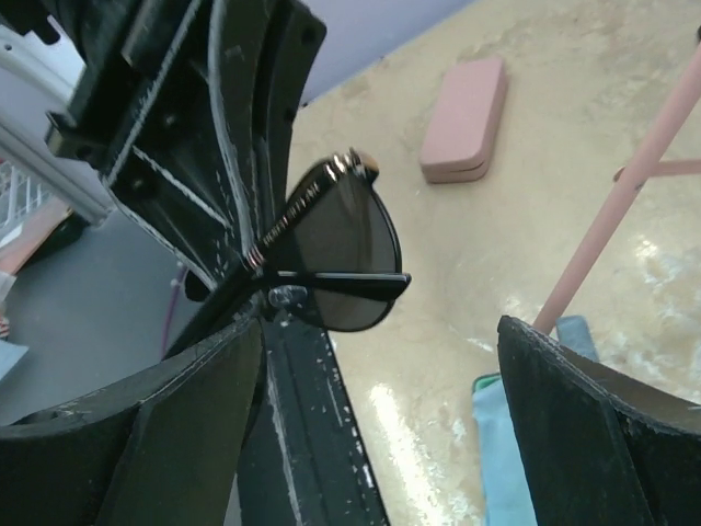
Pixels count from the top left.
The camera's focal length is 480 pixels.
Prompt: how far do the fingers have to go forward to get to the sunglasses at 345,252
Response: About 9 millimetres

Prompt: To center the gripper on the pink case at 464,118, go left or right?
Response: Right

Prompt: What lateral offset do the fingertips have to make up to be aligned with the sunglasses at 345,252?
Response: 7 millimetres left

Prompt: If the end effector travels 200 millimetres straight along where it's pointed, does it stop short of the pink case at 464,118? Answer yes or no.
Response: Yes

